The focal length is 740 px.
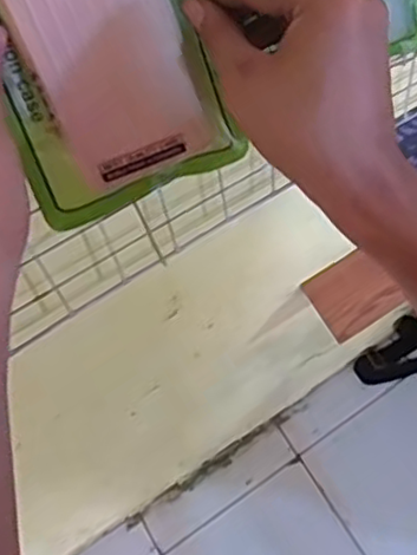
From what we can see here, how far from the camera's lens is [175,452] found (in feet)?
4.548

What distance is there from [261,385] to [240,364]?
0.096 meters

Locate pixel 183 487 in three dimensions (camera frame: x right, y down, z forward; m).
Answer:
(-0.039, 0.383, 1.496)

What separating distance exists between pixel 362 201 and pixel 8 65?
0.174 m

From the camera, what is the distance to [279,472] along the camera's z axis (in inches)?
57.89

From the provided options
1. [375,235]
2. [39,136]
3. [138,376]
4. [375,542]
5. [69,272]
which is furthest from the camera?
[375,542]

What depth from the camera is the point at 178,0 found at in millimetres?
347

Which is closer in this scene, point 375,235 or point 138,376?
point 375,235

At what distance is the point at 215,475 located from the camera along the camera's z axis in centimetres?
149.7

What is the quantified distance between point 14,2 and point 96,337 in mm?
635

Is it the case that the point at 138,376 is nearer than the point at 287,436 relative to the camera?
Yes

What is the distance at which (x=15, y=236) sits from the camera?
1.064 feet

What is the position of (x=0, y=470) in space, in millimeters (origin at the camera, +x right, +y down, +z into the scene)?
(-83, 76, 336)

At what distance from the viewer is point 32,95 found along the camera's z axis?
354mm

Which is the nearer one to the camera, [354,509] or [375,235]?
[375,235]

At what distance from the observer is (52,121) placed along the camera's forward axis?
1.187 ft

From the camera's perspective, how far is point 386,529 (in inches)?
55.80

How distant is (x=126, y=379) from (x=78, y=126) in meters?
0.675

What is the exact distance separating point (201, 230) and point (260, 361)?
0.550 meters

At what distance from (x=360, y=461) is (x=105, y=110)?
1.226 metres

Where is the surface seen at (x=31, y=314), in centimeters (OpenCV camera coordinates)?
(-16.0, 3.0, 72.2)

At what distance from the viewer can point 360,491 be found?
1446mm

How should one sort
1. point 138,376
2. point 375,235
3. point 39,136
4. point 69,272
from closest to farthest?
1. point 375,235
2. point 39,136
3. point 69,272
4. point 138,376
